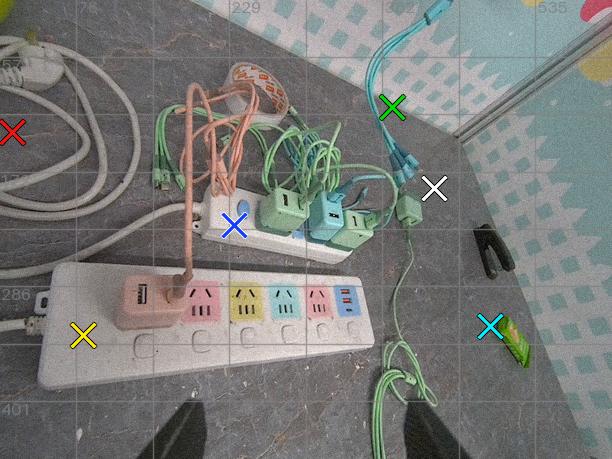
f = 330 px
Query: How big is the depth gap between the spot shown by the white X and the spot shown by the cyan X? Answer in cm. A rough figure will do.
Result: Approximately 10 cm.
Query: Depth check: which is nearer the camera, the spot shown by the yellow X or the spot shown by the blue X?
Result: The spot shown by the yellow X.
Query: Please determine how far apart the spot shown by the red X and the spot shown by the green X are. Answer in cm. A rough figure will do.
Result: Approximately 65 cm.
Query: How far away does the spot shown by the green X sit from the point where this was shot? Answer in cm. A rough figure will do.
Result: Approximately 72 cm.
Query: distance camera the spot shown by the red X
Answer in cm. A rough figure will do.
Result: Approximately 27 cm.
